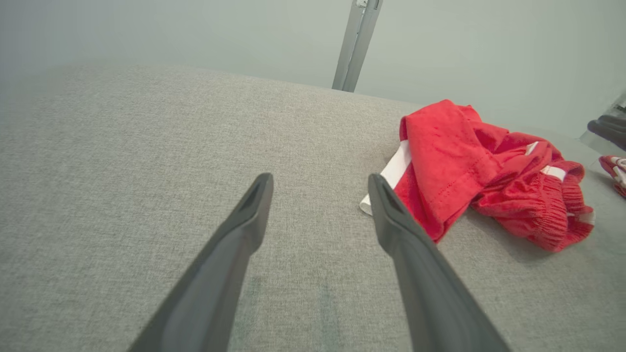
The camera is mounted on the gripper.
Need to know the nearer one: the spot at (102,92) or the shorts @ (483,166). The shorts @ (483,166).
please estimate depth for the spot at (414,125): 0.214 metres.
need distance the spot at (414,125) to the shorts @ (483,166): 0.064 metres.
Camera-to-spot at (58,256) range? 0.136 metres.
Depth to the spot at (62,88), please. 0.267 metres.
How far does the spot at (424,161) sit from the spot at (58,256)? 0.263 metres.
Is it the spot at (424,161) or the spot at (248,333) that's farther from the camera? The spot at (424,161).
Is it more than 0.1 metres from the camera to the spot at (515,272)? Yes.
